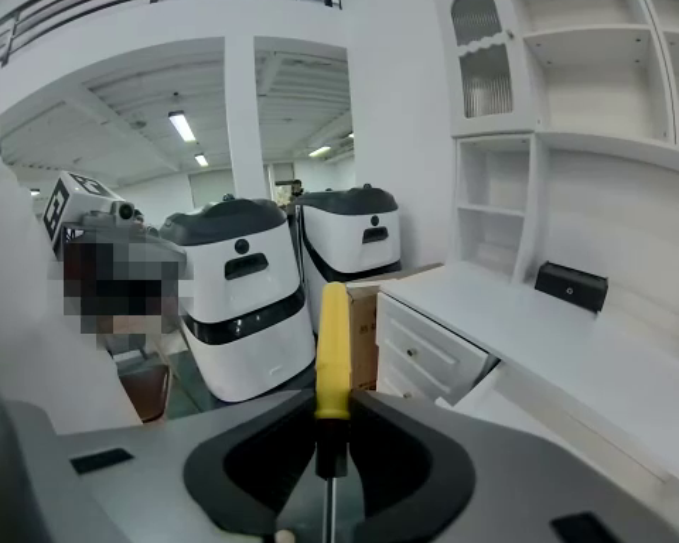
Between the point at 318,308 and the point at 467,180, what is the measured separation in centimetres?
95.1

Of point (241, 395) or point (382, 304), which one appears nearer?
point (382, 304)

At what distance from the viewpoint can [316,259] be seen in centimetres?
111.8

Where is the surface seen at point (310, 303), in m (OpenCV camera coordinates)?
(-0.170, 0.185, 1.235)

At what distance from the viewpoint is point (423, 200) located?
1.177 metres

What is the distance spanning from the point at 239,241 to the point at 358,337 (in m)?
0.600

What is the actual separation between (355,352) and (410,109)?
4.478 ft

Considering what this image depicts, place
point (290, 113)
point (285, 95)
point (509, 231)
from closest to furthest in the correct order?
point (509, 231) < point (285, 95) < point (290, 113)

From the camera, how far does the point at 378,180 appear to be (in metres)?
1.515

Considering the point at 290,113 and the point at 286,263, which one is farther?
the point at 290,113

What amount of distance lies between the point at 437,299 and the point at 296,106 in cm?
391.3

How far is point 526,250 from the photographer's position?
1.882 ft

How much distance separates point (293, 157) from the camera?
14.467 ft

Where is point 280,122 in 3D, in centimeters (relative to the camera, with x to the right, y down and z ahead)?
(-113.8, -297.8, 376.2)

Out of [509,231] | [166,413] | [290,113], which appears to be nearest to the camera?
[166,413]

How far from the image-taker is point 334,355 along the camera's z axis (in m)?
0.114

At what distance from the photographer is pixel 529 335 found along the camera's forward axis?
390mm

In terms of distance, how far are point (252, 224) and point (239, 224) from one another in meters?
0.047

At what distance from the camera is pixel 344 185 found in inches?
176.25

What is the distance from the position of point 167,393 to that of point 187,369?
39.85 inches

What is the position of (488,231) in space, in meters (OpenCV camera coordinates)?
(0.661, -0.189, 0.845)

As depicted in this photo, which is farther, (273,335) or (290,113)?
(290,113)

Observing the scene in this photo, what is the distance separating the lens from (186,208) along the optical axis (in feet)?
14.769
